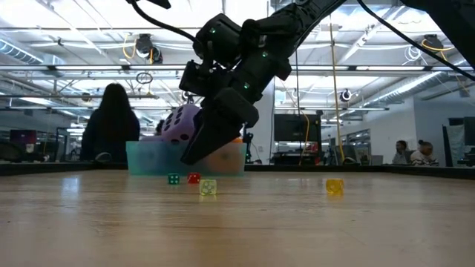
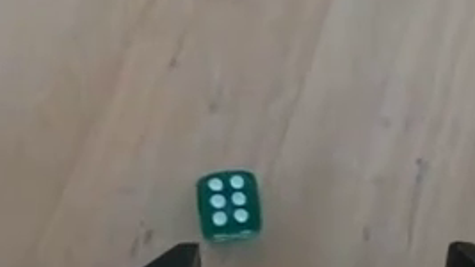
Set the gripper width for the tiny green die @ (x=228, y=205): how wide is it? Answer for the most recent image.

I'd say 14 millimeters.

